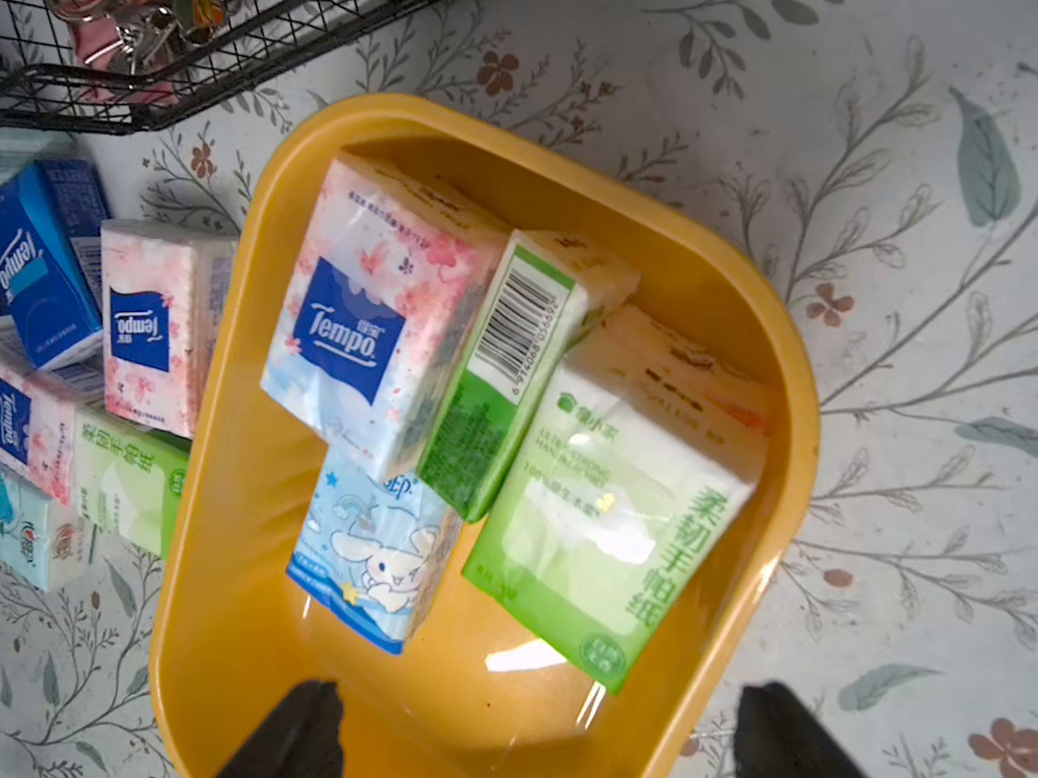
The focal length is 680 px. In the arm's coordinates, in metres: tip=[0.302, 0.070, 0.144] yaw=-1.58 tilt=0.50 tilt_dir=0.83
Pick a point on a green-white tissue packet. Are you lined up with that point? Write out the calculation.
Green-white tissue packet: pixel (638, 467)
Where the gripper would land: (666, 517)
Error right in the picture ≈ -0.007 m
Error up in the picture ≈ 0.011 m
Picture right, in the arm's axes = (cos(yaw), sin(yaw)) = (cos(-1.58), sin(-1.58)) = (-0.009, -1.000)
Picture up, in the arm's axes = (-sin(yaw), cos(yaw)) = (1.000, -0.009)
Move = error right · picture right + error up · picture up = -0.007 · (-0.009, -1.000) + 0.011 · (1.000, -0.009) = (0.011, 0.007) m
Goal = tip + move = (0.302, 0.070) + (0.011, 0.007) = (0.313, 0.077) m
Distance to move = √(0.011² + 0.007²) = 0.013 m
Lined up (within 0.02 m)? 0.013 < 0.02, so yes
